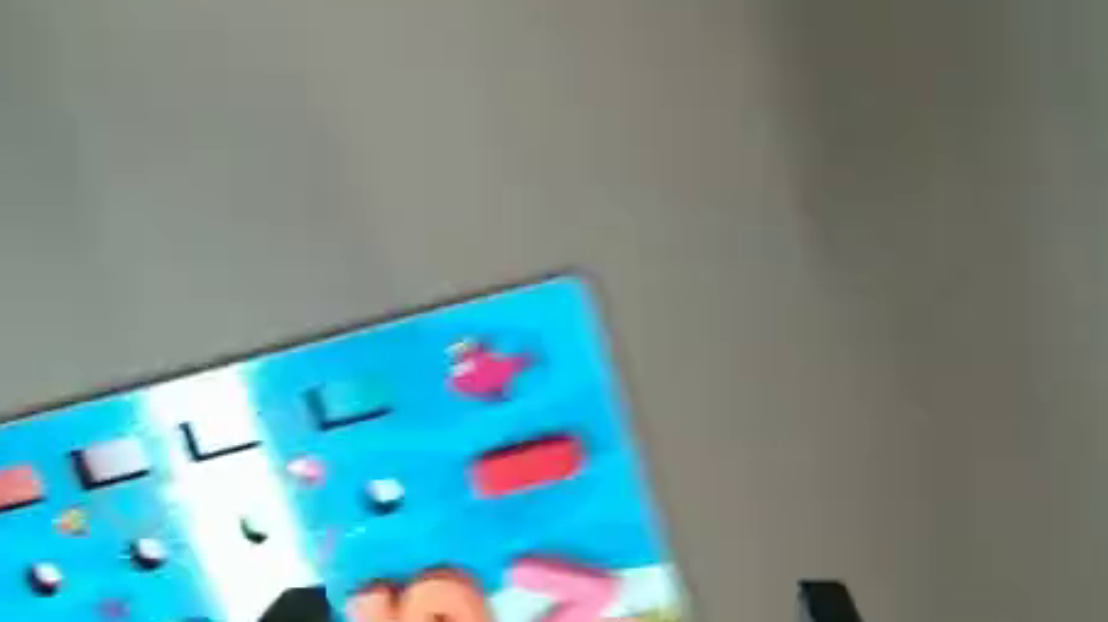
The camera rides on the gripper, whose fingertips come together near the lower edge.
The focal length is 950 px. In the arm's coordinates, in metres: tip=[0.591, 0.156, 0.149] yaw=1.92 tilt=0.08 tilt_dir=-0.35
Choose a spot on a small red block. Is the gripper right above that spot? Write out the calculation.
Small red block: pixel (540, 461)
Where the gripper would land: (622, 361)
Gap right in the picture ≈ -0.026 m
Gap up in the picture ≈ -0.032 m
Picture right, in the arm's axes = (cos(yaw), sin(yaw)) = (cos(1.92), sin(1.92)) = (-0.342, 0.940)
Picture up, in the arm's axes = (-sin(yaw), cos(yaw)) = (-0.940, -0.342)
Move = gap right · picture right + gap up · picture up = -0.026 · (-0.342, 0.940) + (-0.032) · (-0.940, -0.342) = (0.039, -0.013) m
New position = tip + move = (0.591, 0.156) + (0.039, -0.013) = (0.630, 0.143) m
Length of the move = √(0.039² + (-0.013)²) = 0.041 m
Lined up (within 0.02 m)? 0.041 ≥ 0.02, so no
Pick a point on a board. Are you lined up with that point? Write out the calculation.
Board: pixel (50, 571)
Where the gripper would land: (622, 361)
Gap right in the picture ≈ -0.194 m
Gap up in the picture ≈ -0.075 m
Picture right, in the arm's axes = (cos(yaw), sin(yaw)) = (cos(1.92), sin(1.92)) = (-0.342, 0.940)
Picture up, in the arm's axes = (-sin(yaw), cos(yaw)) = (-0.940, -0.342)
Move = gap right · picture right + gap up · picture up = -0.194 · (-0.342, 0.940) + (-0.075) · (-0.940, -0.342) = (0.137, -0.157) m
New position = tip + move = (0.591, 0.156) + (0.137, -0.157) = (0.728, -0.001) m
Length of the move = √(0.137² + (-0.157)²) = 0.208 m
Lined up (within 0.02 m)? 0.208 ≥ 0.02, so no
